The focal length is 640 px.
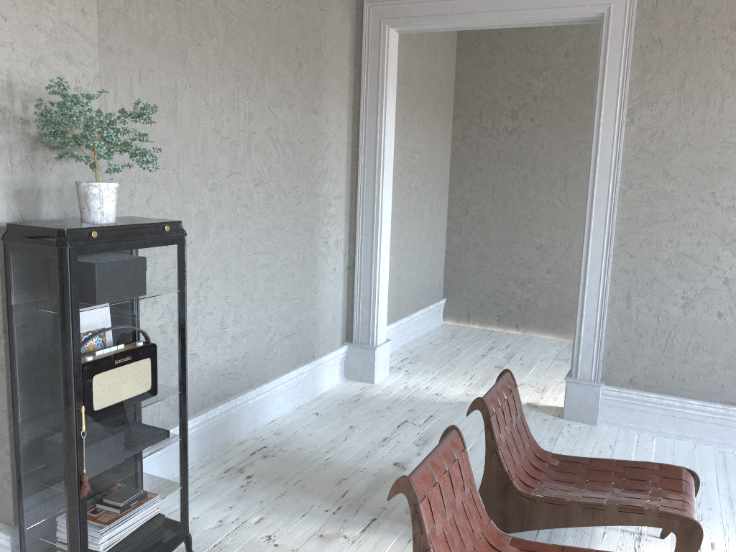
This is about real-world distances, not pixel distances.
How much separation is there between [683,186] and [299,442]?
2943mm

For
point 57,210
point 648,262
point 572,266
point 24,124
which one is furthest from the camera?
point 572,266

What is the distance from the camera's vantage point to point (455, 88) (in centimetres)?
702

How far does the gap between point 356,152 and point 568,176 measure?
2.67 metres

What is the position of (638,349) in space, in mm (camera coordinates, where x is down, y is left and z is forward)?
(502, -1656, 4336)

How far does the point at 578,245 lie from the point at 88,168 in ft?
17.0

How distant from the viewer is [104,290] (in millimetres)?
2191

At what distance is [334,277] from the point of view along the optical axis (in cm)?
497

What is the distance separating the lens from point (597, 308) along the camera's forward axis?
4384 millimetres

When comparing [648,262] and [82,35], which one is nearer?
[82,35]

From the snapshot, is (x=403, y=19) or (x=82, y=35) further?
(x=403, y=19)

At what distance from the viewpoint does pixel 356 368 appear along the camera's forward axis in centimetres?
520

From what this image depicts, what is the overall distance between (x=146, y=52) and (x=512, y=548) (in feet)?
8.96

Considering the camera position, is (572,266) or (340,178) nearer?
(340,178)

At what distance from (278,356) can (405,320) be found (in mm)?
2138

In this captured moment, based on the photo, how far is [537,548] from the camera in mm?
2383

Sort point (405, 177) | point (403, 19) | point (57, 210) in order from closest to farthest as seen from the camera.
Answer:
1. point (57, 210)
2. point (403, 19)
3. point (405, 177)

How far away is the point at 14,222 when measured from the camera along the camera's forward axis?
85.8 inches

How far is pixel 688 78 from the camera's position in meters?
4.01

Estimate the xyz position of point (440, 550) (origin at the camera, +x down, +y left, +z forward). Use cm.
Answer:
(91, -15, 210)

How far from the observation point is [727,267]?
405 centimetres

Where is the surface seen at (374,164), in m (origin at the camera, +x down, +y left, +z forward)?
(-0.87, 0.16, 4.93)

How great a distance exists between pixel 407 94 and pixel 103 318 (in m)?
4.28
